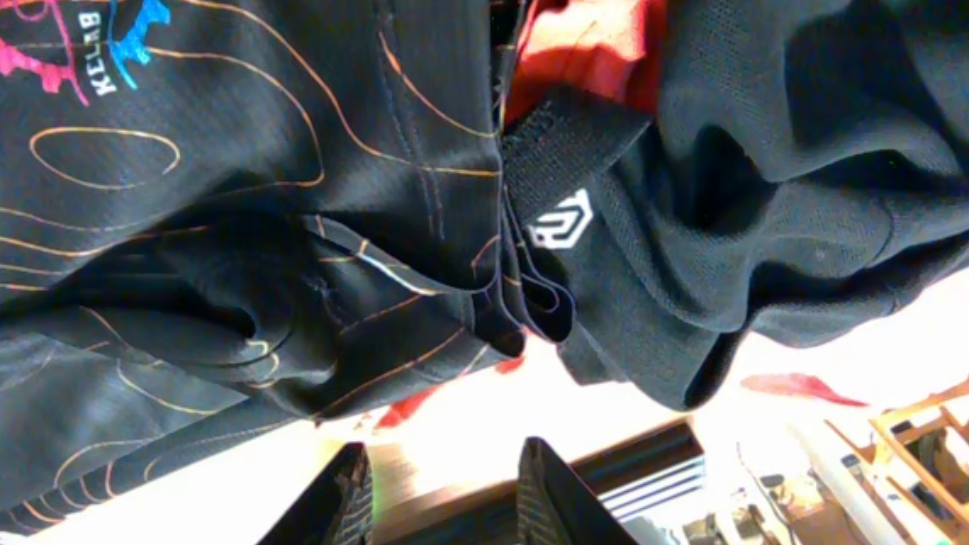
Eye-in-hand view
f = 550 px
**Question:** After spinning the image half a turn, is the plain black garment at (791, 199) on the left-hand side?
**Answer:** yes

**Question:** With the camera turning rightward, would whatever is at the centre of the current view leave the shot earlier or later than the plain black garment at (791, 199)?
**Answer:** earlier

